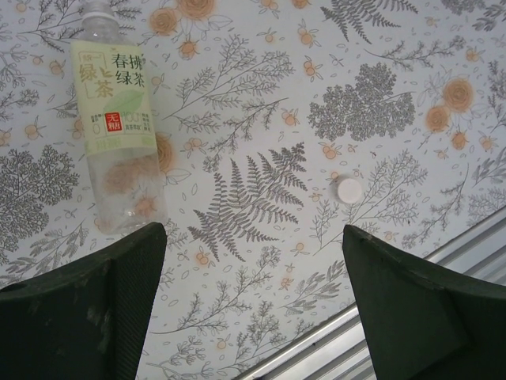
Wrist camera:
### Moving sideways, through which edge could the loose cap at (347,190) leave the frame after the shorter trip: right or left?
Right.

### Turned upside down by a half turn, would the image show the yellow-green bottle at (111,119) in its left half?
No.

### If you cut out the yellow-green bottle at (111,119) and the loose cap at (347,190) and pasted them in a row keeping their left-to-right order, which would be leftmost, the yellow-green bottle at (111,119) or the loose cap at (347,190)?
The yellow-green bottle.

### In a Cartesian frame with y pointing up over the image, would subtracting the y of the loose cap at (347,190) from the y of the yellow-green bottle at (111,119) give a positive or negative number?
Positive.

